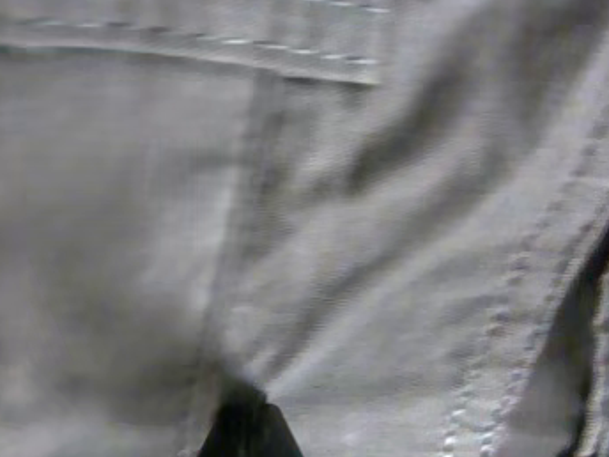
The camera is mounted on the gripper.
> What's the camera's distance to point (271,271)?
about 0.094m
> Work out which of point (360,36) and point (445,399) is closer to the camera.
point (360,36)
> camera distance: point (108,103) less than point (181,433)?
yes
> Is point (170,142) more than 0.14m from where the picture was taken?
no
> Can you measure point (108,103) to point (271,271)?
about 0.036m
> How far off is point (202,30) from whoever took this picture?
about 0.078m
